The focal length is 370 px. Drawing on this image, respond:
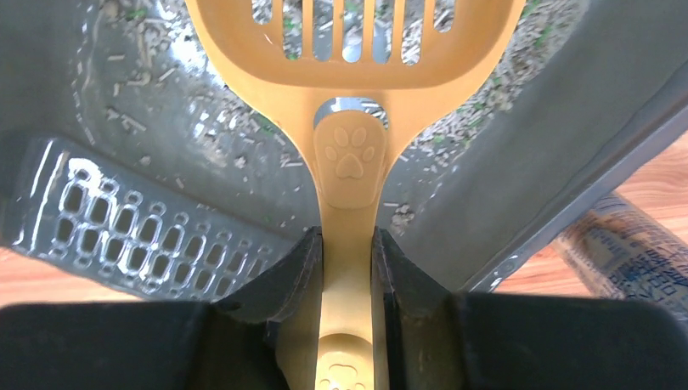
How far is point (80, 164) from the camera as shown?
0.14 meters

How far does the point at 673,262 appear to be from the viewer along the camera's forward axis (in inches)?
6.83

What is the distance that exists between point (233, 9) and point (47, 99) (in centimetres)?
12.7

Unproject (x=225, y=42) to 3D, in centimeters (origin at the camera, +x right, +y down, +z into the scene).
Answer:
(-3.6, -4.6, 10.9)

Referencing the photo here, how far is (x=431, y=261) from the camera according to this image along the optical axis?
22.6cm

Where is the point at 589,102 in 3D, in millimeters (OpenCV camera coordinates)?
(117, -44, 170)

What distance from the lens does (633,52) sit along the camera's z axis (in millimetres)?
158

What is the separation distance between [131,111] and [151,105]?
0.48 inches

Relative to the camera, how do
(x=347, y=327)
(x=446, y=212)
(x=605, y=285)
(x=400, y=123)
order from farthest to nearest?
(x=446, y=212) > (x=605, y=285) > (x=347, y=327) > (x=400, y=123)

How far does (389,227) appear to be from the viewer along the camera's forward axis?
252mm

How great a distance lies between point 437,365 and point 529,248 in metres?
0.13

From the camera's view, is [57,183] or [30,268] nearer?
[57,183]

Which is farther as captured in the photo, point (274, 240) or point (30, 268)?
point (30, 268)

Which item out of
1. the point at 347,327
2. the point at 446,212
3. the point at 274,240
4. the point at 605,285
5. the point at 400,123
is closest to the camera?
the point at 400,123

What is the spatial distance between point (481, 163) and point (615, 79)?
0.08 meters

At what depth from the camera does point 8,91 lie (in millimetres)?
138

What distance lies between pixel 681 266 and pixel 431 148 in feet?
0.44

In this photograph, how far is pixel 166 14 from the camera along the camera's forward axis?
172 millimetres

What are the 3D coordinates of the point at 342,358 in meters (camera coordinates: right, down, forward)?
(0.000, 0.061, 0.136)

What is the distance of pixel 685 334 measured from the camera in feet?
0.10

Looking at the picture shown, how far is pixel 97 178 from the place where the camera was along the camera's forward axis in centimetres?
14.6

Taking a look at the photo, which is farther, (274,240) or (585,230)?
(585,230)

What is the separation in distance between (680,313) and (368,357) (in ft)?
0.46
